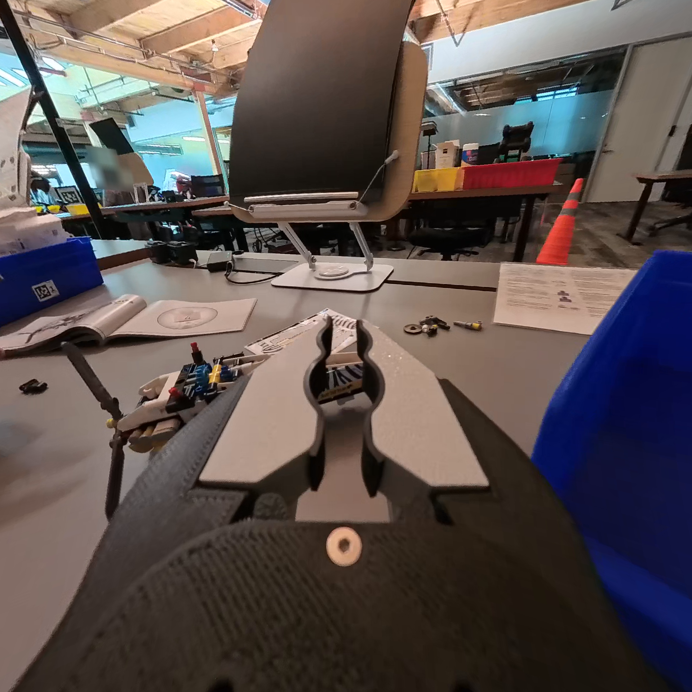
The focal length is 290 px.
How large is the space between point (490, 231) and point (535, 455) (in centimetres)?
221.7

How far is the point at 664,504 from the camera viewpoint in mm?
168

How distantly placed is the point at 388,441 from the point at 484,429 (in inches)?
1.03

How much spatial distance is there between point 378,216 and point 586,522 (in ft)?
1.323

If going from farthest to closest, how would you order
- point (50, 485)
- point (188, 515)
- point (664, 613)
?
point (50, 485), point (664, 613), point (188, 515)

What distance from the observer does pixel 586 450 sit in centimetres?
20.2

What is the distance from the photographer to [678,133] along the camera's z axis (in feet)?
16.186

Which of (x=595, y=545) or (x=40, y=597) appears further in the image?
(x=40, y=597)

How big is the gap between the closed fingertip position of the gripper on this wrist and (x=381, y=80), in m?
0.437

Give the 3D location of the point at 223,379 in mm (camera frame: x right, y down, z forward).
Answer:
(-90, 25, 213)

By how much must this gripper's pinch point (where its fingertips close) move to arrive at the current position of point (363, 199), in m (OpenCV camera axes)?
(0.025, -0.200, 0.272)

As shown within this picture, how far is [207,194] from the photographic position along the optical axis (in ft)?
9.462

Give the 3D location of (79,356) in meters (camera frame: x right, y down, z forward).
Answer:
(-0.170, 0.007, 0.185)

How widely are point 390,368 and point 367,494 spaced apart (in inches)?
4.99

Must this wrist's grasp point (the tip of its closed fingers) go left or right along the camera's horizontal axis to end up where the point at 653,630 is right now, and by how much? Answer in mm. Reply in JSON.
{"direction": "right", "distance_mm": 101}

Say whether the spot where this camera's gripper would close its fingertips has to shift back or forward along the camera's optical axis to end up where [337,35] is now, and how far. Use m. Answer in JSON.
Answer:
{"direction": "forward", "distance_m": 0.291}

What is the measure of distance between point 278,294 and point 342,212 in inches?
7.39

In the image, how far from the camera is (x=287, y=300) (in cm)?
50.3

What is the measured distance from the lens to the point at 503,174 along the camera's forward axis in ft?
4.594

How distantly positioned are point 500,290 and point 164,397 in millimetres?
480

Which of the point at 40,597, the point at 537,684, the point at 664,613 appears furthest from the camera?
the point at 40,597

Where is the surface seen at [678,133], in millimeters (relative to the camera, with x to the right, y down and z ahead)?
(5644, -3604, 4933)

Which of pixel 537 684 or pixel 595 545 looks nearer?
pixel 537 684

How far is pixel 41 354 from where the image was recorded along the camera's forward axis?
0.394 m

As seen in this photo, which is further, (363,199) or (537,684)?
(363,199)

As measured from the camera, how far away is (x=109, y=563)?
51 mm

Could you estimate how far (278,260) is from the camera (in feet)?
2.467
